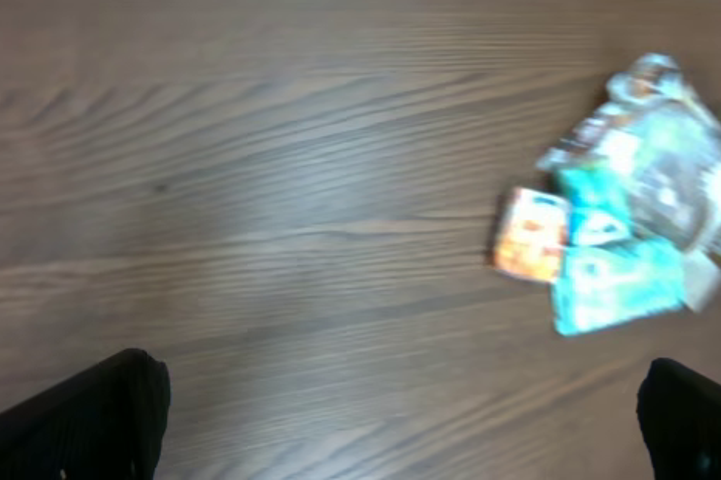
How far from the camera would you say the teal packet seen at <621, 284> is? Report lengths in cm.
45.2 centimeters

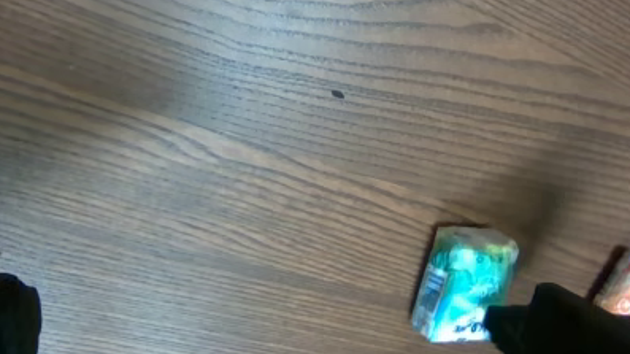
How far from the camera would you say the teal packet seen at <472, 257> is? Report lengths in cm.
32.3 centimeters

